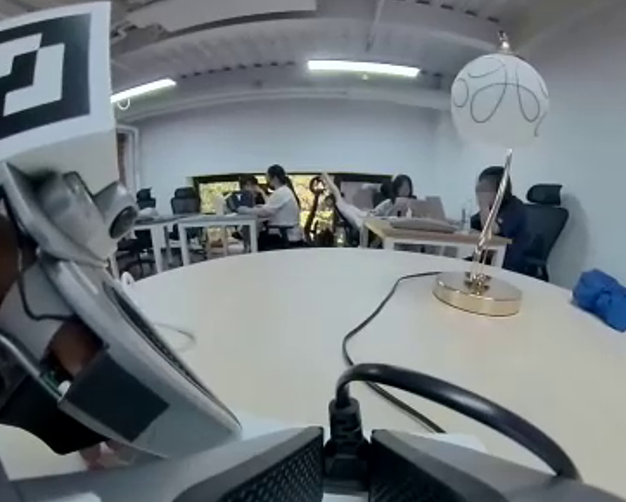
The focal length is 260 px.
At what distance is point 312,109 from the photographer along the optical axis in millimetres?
3513

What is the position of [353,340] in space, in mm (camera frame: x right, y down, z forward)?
(41, 90, 252)

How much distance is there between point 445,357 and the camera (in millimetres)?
212

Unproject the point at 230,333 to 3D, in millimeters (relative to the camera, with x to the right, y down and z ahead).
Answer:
(-90, 85, 269)

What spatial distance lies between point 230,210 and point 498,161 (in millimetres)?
2610

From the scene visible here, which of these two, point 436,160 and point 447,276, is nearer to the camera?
point 447,276

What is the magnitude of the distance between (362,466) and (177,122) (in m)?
4.76

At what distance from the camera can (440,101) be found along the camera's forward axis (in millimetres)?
2881

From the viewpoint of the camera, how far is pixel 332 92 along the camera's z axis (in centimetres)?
315.9

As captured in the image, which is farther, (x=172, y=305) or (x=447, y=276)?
(x=447, y=276)

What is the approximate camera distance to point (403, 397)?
16.3cm

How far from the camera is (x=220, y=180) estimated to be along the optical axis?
3.93 metres

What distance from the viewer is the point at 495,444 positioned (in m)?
0.11

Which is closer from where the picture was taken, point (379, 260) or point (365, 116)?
point (379, 260)

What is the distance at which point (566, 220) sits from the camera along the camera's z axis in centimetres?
128.7

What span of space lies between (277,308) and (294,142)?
12.008 feet

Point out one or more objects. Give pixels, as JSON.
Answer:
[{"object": "small black plug", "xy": [348, 416]}]

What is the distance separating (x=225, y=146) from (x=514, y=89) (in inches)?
160.44
